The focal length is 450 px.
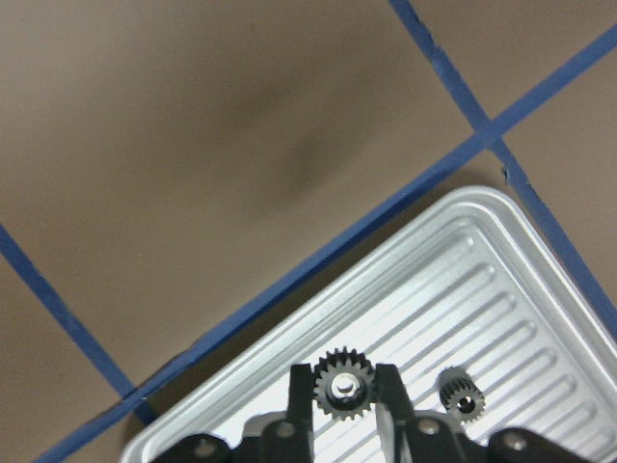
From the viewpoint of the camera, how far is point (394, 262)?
24.2cm

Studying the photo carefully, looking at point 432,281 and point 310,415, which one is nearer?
point 310,415

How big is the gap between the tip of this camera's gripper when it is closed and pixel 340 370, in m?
0.02

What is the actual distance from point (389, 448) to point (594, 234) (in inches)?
7.94

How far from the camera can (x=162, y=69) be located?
0.23m

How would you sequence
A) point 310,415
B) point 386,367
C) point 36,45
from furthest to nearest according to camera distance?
point 36,45
point 386,367
point 310,415

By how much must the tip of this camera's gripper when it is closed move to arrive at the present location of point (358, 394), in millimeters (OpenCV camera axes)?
(3, -6, -17)

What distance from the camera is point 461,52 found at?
0.769ft

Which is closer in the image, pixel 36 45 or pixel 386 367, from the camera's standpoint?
pixel 386 367

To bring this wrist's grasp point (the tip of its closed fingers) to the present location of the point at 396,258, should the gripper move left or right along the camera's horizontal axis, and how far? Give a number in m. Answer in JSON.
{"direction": "right", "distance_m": 0.035}

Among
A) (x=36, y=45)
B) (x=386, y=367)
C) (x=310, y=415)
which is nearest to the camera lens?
(x=310, y=415)

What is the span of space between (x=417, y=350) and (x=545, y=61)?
0.554 feet

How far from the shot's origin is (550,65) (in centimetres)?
23.6

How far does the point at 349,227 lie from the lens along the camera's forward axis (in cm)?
24.2

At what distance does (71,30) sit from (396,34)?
0.17 metres

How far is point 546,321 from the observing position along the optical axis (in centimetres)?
24.8

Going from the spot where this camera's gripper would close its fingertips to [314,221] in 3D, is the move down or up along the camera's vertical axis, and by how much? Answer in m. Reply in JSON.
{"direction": "up", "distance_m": 0.063}

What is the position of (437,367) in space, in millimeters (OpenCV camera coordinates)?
(70, 75, 249)

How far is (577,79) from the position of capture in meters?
0.24

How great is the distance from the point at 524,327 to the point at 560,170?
0.09 metres

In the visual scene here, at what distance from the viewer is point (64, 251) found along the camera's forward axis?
0.24 meters

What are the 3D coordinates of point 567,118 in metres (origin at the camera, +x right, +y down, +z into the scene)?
(0.137, -0.061, 0.239)

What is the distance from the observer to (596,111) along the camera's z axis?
0.784 feet

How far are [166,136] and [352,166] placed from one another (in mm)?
99

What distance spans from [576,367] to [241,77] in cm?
24.3

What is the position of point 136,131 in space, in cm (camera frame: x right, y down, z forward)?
(-9.1, -5.2, 23.5)

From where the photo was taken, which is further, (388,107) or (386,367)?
(388,107)
